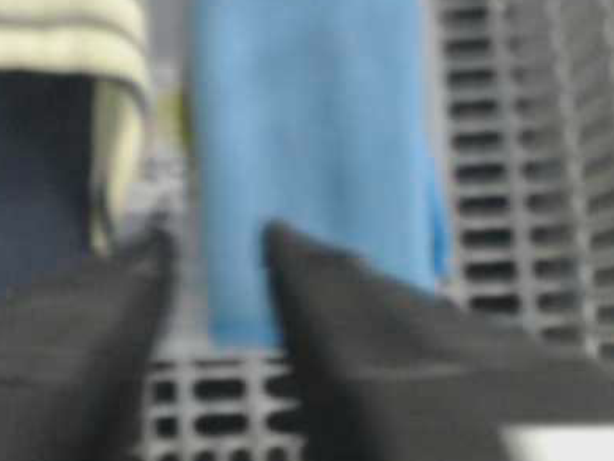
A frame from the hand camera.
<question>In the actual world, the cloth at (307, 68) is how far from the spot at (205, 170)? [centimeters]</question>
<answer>About 4.7 centimetres, straight-line.</answer>
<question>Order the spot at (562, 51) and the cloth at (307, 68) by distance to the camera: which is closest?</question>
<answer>The closer one is the cloth at (307, 68).</answer>
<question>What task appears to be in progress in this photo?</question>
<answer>The gripper appears to be reaching to pick up an item from a basket.</answer>
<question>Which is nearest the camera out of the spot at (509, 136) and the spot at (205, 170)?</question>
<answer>It looks like the spot at (205, 170) is nearer.</answer>
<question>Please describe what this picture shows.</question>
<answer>The blurry picture shows two dark gripper fingers in front of a light blue, cloth-like item in a grey slotted basket, with a dark item with a cream-coloured edge on the left.</answer>
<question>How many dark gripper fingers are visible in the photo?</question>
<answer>Two gripper fingers</answer>
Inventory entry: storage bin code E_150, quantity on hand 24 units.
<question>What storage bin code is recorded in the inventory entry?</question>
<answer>The recorded storage bin code is E_150.</answer>
